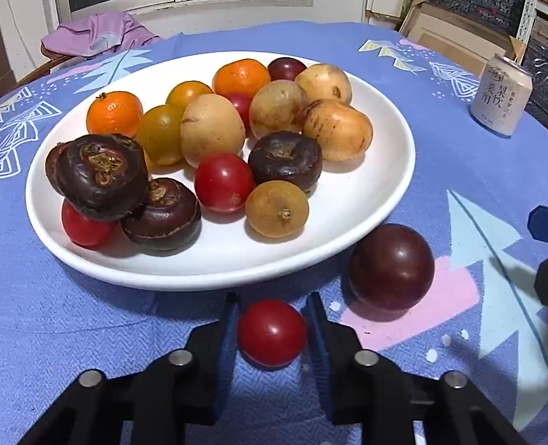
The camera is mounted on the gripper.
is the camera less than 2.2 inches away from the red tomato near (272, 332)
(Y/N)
N

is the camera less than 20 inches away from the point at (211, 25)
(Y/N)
N

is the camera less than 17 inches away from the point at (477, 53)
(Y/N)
N

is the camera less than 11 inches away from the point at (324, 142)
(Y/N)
Y

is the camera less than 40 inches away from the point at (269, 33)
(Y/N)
Y

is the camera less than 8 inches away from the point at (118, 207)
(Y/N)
Y

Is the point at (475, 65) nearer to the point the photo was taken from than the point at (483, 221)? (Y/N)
N

